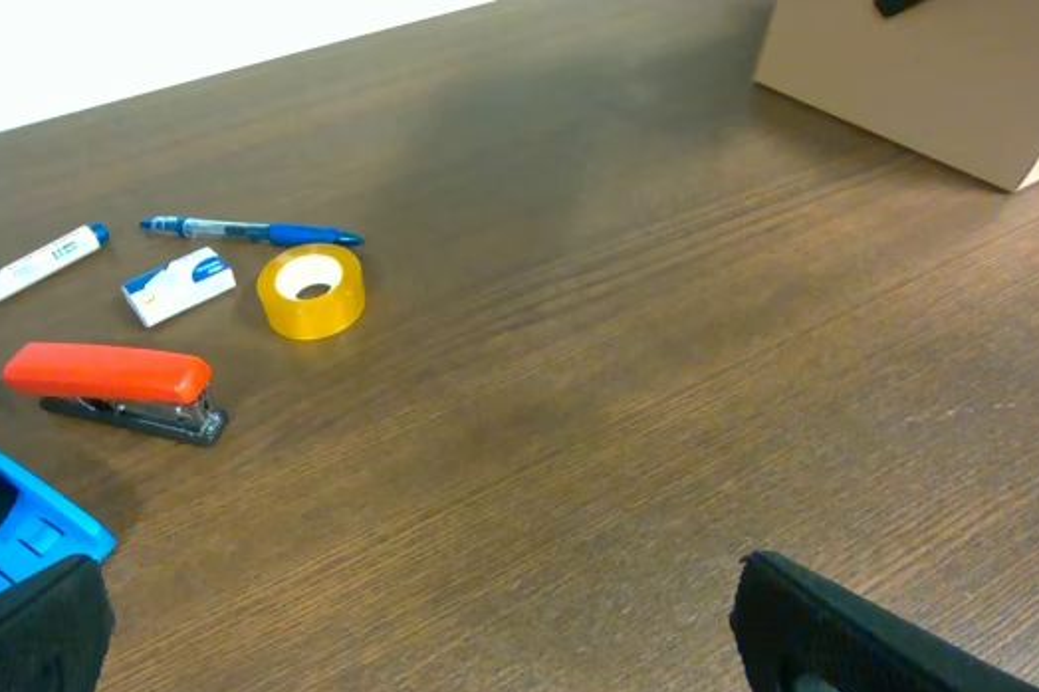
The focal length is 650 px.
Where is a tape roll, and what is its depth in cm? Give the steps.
Location: (312, 290)
Edges: (261, 299), (361, 285)
Span in pixels = sqrt((361 - 261)^2 + (299 - 285)^2) = 101 px
True span: about 5.0 cm
Distance from the camera = focal length * true span / span in pixels = 650 * 5.0 / 101 = 32.2 cm
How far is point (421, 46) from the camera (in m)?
0.578
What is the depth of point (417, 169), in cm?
43.2
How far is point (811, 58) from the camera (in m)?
0.449
